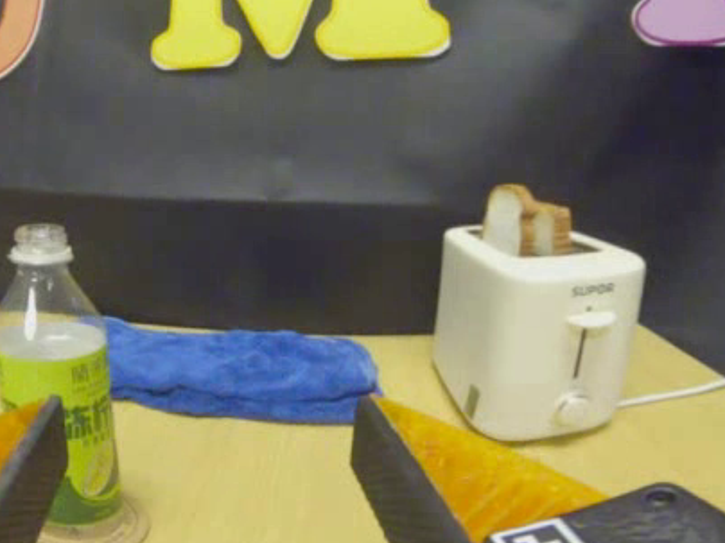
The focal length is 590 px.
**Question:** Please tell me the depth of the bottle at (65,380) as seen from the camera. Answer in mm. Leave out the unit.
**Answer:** 234

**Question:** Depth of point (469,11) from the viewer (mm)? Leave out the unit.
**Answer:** 625

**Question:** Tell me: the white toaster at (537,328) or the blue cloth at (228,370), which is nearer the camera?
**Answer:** white toaster

